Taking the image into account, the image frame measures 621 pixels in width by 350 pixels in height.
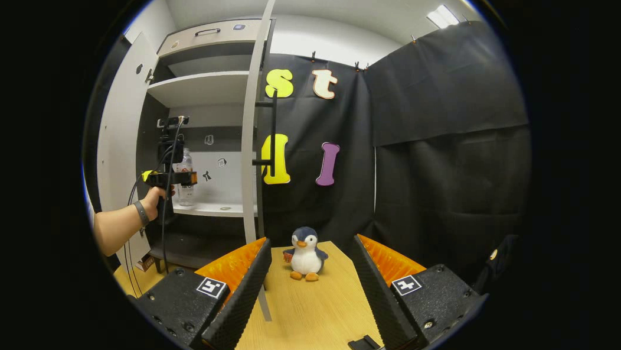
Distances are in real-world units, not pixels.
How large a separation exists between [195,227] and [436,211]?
3.957 ft

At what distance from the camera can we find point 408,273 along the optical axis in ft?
0.257

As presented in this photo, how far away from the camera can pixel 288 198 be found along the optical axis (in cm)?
100.4

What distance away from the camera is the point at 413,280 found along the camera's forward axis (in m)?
0.064

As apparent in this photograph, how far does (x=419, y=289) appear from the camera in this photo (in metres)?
0.054

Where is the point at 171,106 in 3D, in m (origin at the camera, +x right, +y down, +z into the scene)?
(-0.577, -0.329, 0.500)

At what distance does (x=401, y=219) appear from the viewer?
3.144 feet

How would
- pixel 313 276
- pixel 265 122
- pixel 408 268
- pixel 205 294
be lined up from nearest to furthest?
pixel 205 294
pixel 408 268
pixel 313 276
pixel 265 122

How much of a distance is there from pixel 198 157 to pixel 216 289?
713 mm

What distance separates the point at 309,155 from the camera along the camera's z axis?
1032mm

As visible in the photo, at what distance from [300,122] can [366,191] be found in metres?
0.656

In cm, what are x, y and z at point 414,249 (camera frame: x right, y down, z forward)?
(63.6, 51.0, 84.6)

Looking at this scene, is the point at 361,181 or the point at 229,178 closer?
the point at 229,178

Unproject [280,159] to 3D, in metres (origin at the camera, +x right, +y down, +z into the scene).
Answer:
(-0.164, -0.098, 0.981)

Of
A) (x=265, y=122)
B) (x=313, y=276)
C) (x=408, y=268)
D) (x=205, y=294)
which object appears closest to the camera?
(x=205, y=294)

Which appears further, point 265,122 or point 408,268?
point 265,122

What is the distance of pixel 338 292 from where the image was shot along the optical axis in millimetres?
429

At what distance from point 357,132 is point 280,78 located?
0.637 meters

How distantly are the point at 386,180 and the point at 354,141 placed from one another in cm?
35.5

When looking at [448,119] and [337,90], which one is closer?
[448,119]

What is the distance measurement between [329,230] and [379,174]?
0.538 meters

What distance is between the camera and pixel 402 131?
937mm

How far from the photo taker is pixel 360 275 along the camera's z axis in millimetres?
110
